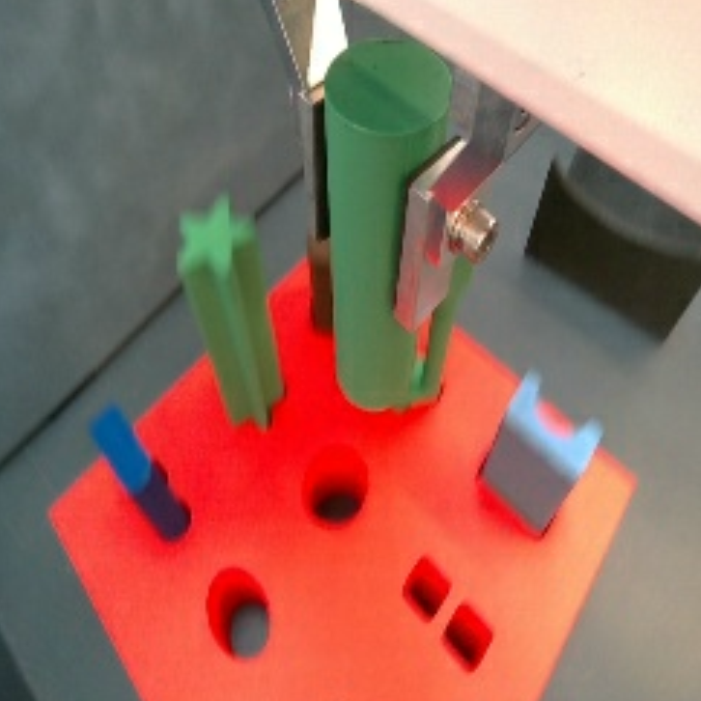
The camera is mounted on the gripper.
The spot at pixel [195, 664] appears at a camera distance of 21.3 cm.
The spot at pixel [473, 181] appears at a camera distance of 10.8 cm.
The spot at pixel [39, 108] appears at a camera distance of 32.2 cm.
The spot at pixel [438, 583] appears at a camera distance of 23.9 cm.
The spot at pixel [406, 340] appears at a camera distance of 16.0 cm.
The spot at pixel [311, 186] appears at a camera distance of 14.0 cm.
